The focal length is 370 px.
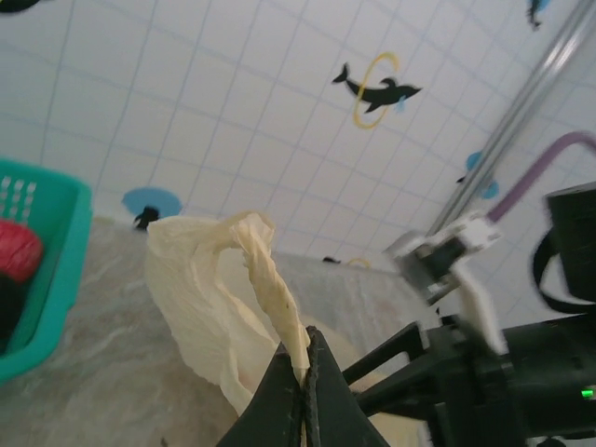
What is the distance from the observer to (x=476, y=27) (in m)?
0.642

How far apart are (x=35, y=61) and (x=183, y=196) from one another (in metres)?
0.255

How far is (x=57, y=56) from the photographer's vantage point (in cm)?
43.7

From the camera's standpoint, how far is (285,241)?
2.394 ft

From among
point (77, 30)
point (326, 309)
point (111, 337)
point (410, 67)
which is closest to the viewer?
point (111, 337)

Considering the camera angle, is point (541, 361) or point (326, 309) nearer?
point (541, 361)

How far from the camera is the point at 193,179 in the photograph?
0.587 metres

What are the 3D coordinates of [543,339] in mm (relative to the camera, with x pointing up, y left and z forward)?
(-61, -132, 193)

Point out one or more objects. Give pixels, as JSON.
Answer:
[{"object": "crinkled sheet", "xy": [200, 298]}]

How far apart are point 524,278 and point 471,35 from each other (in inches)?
18.51

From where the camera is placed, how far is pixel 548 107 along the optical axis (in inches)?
28.86

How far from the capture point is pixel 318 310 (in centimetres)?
57.9

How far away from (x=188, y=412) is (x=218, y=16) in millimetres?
473

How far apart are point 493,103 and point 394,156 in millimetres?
244

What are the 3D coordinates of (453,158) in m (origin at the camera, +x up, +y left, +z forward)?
(0.144, -0.339, 0.789)

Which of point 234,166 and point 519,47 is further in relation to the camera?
point 519,47

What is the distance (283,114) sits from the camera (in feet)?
1.931

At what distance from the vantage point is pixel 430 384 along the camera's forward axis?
177 millimetres
